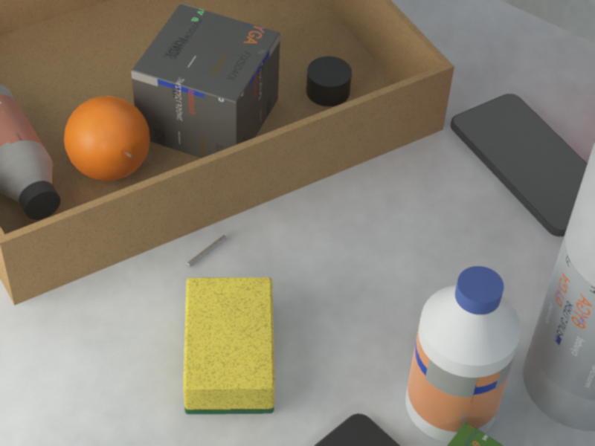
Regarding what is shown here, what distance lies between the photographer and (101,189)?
1011mm

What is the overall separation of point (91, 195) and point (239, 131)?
133 millimetres

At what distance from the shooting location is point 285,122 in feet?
3.508

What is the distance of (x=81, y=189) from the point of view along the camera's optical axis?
1.009m

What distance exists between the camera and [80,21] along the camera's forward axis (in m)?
1.145

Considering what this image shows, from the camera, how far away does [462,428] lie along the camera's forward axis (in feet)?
2.736

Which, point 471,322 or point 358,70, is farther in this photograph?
point 358,70

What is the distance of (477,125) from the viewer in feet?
3.504

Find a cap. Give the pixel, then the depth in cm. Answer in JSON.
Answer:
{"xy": [329, 81], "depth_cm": 106.9}

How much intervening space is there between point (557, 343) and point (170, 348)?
285mm

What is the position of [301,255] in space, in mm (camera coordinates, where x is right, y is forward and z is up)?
(3, 977, -26)

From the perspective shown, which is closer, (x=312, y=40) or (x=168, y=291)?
(x=168, y=291)

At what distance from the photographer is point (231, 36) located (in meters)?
1.020

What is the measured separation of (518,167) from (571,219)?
10.30 inches

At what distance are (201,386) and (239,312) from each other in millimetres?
69

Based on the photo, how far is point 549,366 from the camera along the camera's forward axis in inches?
33.66

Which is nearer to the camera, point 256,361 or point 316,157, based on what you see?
point 256,361

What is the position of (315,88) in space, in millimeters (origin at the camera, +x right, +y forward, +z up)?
(16, 1072, 118)
